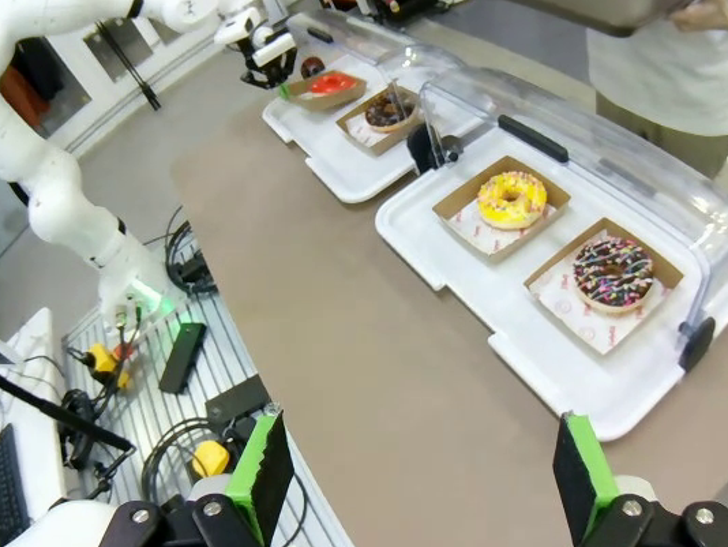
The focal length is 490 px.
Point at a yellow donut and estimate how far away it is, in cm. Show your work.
Pixel: (513, 199)
Endpoints: (477, 201), (546, 201)
Size in pixels = 546 - 477 = 69 px
Actual size ≈ 9.1 cm
Depth = focal length × actual size / size in pixels = 490 × 9.1 / 69 = 64.6 cm
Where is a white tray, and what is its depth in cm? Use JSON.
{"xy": [615, 388], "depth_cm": 47.7}
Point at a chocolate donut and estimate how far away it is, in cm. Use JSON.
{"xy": [612, 268], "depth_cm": 52.2}
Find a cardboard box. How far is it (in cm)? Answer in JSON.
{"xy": [491, 243], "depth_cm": 62.7}
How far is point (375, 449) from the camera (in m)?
0.537
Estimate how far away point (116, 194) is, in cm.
287.7
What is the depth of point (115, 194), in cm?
288.6
